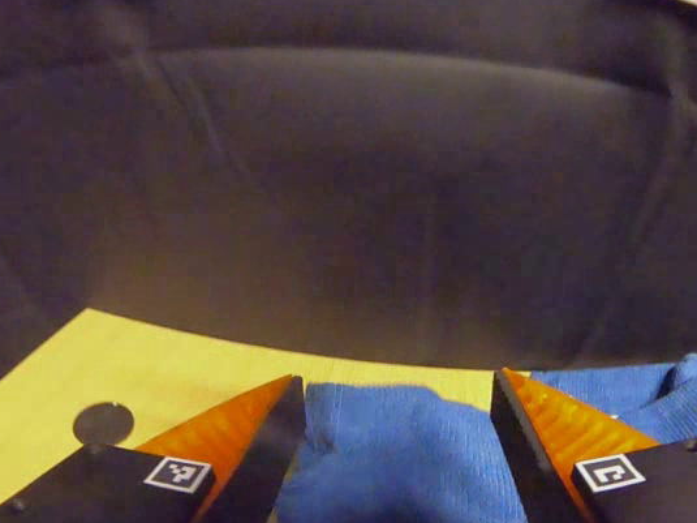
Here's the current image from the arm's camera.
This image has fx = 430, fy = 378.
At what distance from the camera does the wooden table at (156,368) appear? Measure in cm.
32.6 cm
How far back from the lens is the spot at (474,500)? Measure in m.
0.194 m
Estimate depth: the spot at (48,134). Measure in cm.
27.3 cm
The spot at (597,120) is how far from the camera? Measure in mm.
194 mm
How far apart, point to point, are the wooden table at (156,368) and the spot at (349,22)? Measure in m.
0.331 m
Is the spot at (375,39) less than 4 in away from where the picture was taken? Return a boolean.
false
